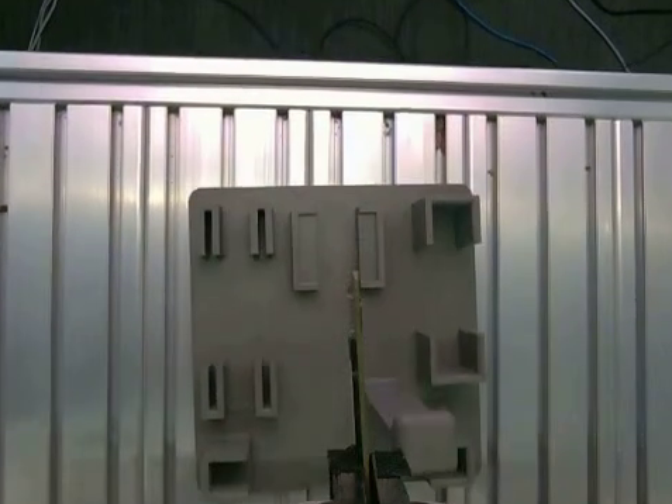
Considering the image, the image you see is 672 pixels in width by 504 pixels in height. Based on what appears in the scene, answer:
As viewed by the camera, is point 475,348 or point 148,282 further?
point 148,282

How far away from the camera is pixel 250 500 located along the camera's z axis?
0.399 m

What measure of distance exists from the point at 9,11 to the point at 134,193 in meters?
1.123

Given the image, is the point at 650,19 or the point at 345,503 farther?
the point at 650,19

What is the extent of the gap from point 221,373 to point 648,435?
12.97 inches

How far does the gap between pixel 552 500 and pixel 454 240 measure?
0.212 metres

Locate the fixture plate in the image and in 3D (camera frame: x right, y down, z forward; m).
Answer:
(305, 339), at (-0.022, 0.063, 0.400)

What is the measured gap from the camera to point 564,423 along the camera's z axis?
1.384 feet

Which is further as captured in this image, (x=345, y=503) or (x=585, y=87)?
(x=585, y=87)

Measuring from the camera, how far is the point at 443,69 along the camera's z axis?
0.425 m

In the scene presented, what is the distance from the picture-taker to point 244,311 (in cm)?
39.7

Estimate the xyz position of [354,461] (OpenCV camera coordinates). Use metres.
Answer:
(0.005, 0.057, 0.150)

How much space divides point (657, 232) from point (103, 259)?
42.2 centimetres

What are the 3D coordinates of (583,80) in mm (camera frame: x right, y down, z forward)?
(193, -134, 435)

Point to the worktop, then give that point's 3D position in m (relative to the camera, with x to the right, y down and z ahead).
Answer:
[616, 339], at (0.217, 0.068, 0.429)

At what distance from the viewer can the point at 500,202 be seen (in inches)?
16.77

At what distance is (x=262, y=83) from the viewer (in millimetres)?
421

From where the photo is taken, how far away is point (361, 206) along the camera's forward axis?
15.94 inches

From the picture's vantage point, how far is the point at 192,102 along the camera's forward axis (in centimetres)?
40.9
